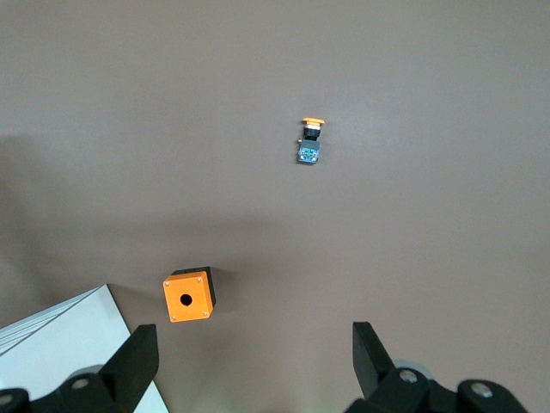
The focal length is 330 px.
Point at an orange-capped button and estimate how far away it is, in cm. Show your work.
Position in the image: (308, 144)
Endpoints: (305, 162), (314, 117)
Span in pixels = √((314 - 305)² + (162 - 117)²) = 46 px
Physical span ≈ 7.9 cm
Distance from the camera = focal length · physical span / span in pixels = 330 · 7.9 / 46 = 56.7 cm
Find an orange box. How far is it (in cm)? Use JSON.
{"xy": [189, 296], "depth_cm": 59.9}
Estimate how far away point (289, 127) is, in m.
0.607
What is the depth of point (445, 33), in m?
0.577
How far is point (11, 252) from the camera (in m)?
0.653
